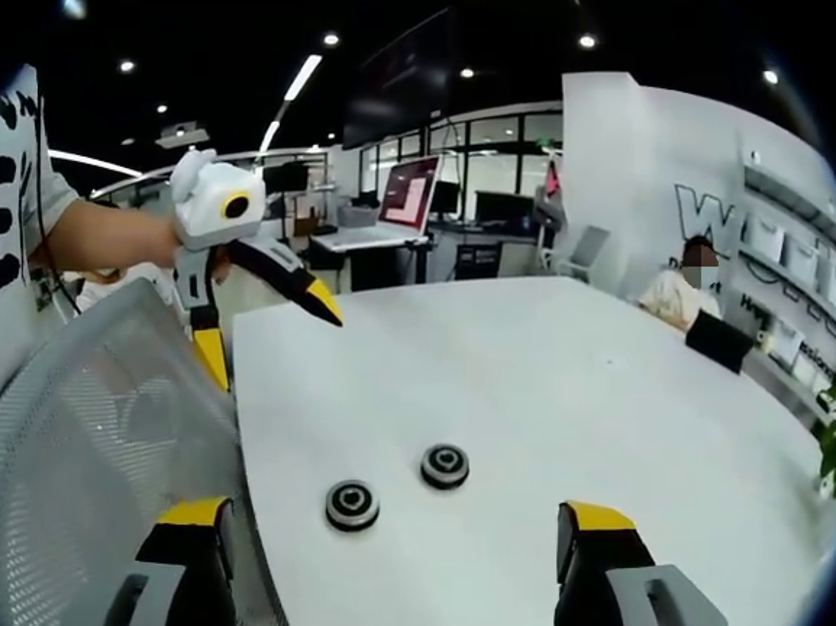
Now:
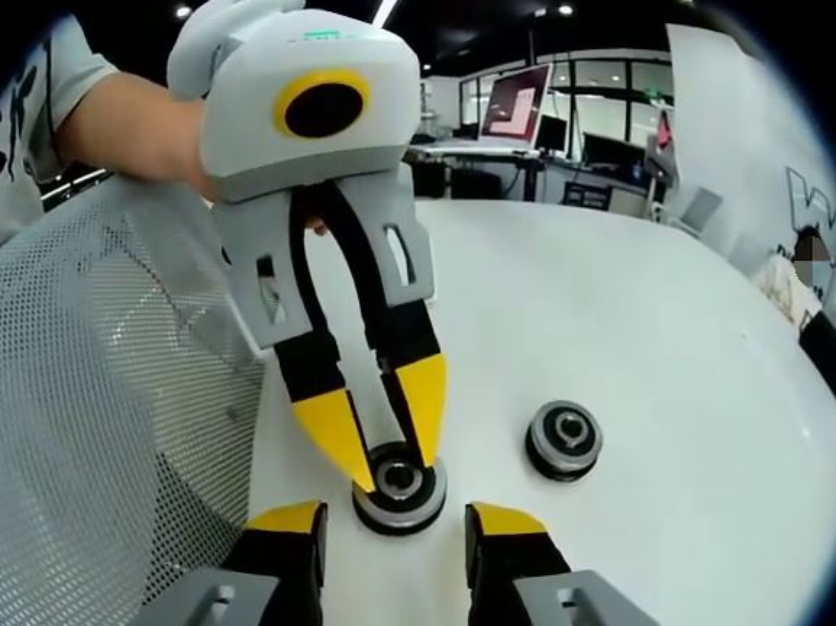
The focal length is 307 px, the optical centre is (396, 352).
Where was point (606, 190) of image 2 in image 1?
[496, 246]
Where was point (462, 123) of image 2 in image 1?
[361, 192]
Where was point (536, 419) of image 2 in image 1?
[424, 456]
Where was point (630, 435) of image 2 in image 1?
[494, 455]
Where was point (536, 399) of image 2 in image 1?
[424, 442]
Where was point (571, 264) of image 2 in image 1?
[451, 340]
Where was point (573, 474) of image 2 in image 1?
[454, 484]
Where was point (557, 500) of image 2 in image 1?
[446, 501]
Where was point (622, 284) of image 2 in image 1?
[493, 348]
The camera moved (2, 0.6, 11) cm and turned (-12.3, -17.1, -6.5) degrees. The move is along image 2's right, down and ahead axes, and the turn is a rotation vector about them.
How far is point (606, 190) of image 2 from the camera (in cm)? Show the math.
In image 1: (496, 246)
Lens distortion: too large to triangulate
Depth by eye ≈ 147.0 cm
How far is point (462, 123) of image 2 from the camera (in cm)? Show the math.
In image 1: (361, 192)
Lens distortion: too large to triangulate
Depth by eye ≈ 368.9 cm
